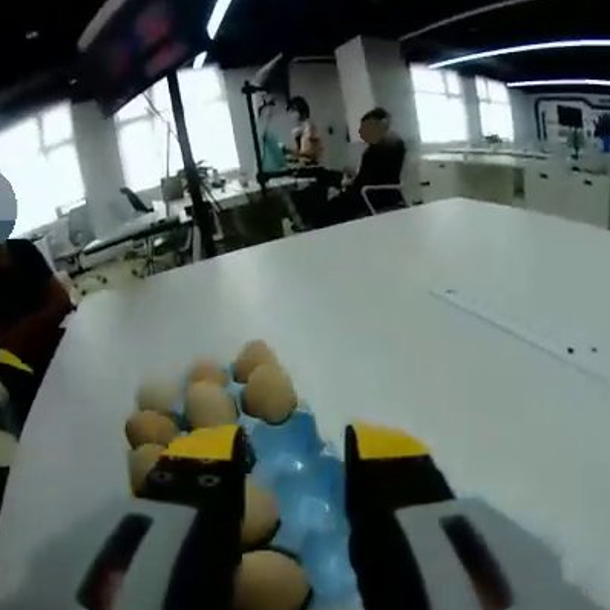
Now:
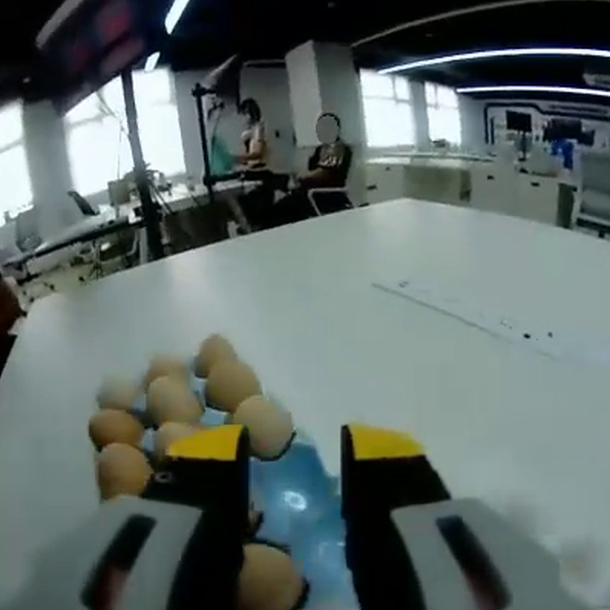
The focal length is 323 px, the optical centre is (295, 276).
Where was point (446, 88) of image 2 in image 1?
[496, 82]
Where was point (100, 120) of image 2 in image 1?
[150, 118]
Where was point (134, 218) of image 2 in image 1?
[185, 217]
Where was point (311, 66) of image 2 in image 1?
[361, 62]
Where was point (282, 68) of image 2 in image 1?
[332, 64]
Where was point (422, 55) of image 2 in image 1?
[469, 49]
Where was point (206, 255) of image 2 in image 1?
[250, 257]
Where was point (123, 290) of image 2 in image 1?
[165, 293]
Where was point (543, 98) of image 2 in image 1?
[592, 92]
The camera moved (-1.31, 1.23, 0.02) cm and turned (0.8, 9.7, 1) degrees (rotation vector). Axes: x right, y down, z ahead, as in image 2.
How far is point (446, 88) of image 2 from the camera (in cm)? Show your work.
In image 1: (496, 82)
Lens distortion: too large to triangulate
Depth by eye ≈ 558.2 cm
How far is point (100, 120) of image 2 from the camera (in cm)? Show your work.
In image 1: (150, 118)
Lens distortion: too large to triangulate
Depth by eye ≈ 352.1 cm
